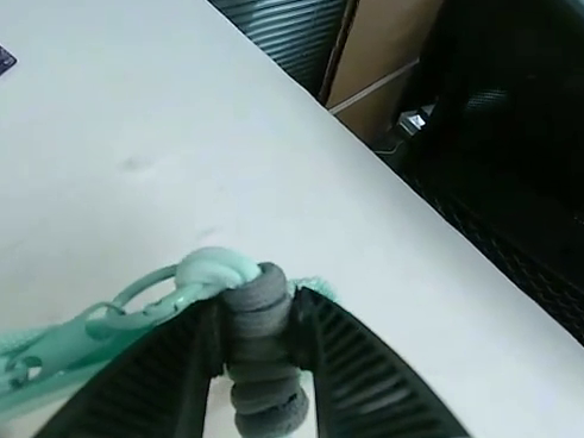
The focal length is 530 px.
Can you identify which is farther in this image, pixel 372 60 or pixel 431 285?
pixel 372 60

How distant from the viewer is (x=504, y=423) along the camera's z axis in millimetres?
370

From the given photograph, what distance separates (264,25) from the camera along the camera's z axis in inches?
43.14

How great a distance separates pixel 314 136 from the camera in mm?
475

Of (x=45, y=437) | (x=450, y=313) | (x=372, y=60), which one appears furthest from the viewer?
(x=372, y=60)

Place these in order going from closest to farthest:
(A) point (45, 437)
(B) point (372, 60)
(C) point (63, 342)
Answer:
1. (A) point (45, 437)
2. (C) point (63, 342)
3. (B) point (372, 60)

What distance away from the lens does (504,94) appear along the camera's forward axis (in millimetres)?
521

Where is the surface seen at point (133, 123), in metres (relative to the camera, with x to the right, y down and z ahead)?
(-0.125, -0.076, 0.422)

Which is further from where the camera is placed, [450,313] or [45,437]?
[450,313]

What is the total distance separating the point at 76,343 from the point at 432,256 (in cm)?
35.4

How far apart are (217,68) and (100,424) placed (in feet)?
1.443

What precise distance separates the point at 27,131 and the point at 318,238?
0.227 meters

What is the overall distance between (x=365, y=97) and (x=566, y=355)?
1.123 metres

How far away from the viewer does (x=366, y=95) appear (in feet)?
4.774

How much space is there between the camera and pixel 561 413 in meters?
0.388

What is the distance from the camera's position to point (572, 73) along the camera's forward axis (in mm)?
439

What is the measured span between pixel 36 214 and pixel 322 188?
0.705 feet

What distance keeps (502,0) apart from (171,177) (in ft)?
1.021

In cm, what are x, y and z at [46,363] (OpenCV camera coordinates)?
(-5.4, 3.2, 11.9)

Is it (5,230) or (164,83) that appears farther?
(164,83)

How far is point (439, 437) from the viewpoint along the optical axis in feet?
0.278

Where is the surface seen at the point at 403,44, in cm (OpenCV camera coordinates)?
(29.6, -46.2, 142.3)

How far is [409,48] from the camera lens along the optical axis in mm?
1464
